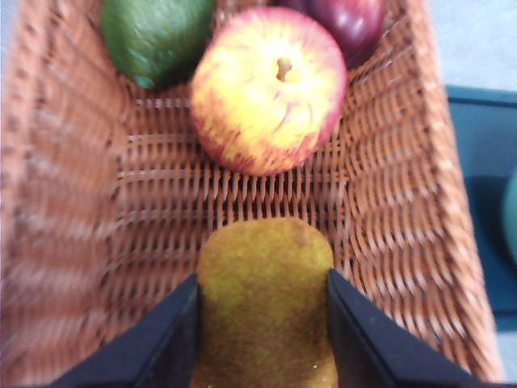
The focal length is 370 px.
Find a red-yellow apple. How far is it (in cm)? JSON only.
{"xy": [268, 89], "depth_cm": 15.1}
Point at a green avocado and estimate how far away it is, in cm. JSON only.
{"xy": [153, 37], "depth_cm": 17.5}
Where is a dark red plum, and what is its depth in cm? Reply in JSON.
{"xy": [348, 25], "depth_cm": 18.5}
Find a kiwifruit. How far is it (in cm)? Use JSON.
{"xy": [265, 304], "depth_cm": 10.3}
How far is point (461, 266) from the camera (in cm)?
15.6
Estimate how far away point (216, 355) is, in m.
0.11
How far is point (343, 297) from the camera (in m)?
0.10
